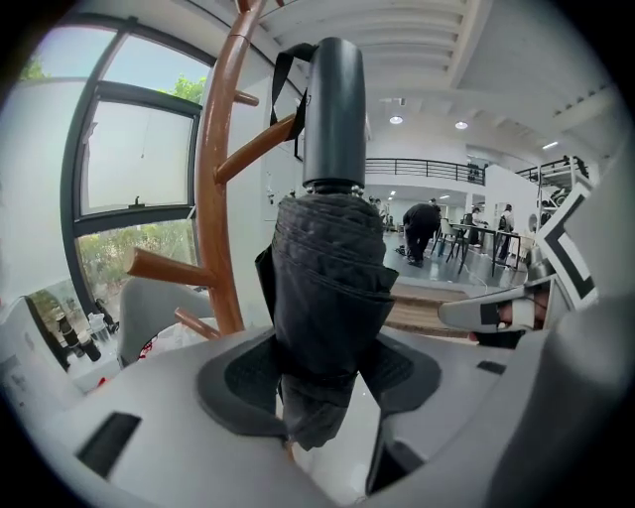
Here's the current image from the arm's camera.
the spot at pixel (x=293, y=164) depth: 36 in
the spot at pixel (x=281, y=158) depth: 32 in
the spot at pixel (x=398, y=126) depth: 174 in
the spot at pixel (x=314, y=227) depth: 3 in
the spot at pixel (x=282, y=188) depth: 34 in
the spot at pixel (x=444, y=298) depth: 53 in
